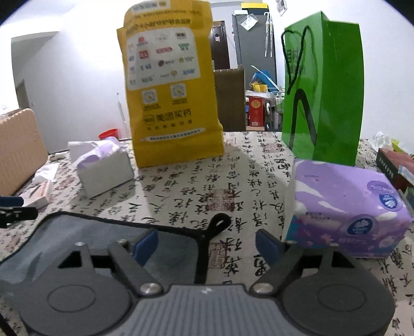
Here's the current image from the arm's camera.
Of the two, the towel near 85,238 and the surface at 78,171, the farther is the surface at 78,171.
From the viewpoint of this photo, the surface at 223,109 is 967 millimeters away.
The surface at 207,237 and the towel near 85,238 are 159 millimeters apart.
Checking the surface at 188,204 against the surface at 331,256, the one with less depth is the surface at 331,256.
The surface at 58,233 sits 214 millimeters from the camera.
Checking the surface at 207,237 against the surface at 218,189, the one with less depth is the surface at 207,237.
